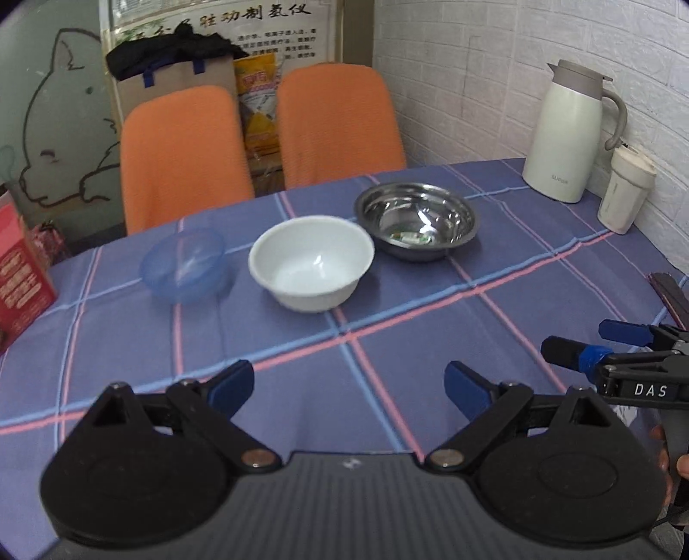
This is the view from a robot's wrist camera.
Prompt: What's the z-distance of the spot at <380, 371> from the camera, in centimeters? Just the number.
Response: 25.1

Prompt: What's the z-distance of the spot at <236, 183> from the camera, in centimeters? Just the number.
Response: 74.1

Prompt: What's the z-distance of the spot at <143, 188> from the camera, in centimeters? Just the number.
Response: 67.4

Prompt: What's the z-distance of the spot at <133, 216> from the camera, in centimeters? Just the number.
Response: 68.5

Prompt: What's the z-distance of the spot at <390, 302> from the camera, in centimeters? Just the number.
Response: 30.4

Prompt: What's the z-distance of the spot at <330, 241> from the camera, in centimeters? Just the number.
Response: 32.7

